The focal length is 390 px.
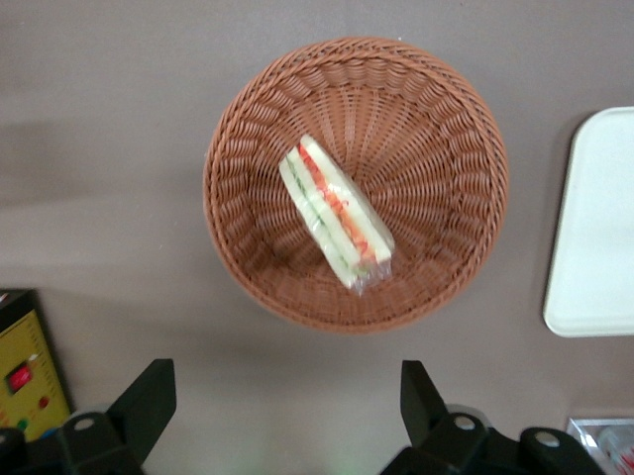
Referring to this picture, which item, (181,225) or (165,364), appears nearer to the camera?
(165,364)

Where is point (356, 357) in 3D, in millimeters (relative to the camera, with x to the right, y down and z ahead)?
(48, 151, 503)

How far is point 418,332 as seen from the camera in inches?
19.16

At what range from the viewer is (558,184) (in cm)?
41.4

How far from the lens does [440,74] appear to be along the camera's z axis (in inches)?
12.79

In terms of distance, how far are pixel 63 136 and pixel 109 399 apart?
1.183 feet

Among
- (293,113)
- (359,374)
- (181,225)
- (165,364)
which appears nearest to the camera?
(165,364)

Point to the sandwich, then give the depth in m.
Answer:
(337, 224), 0.331 m

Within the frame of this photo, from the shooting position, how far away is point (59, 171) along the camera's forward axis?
424 millimetres

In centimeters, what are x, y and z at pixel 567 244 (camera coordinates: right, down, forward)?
(28.4, 0.3, 43.7)

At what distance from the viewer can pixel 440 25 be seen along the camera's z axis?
36.3 centimetres

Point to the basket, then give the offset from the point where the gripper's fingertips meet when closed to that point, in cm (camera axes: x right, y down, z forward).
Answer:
[436, 149], offset (13.1, -14.7, 22.8)

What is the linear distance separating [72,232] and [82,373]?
0.21 meters

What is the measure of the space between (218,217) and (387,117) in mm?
195

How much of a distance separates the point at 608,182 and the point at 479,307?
194 millimetres

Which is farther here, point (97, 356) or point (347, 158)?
point (97, 356)

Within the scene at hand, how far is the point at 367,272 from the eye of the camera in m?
0.32

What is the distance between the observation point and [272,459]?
57.3 centimetres

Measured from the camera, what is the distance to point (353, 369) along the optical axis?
0.51m
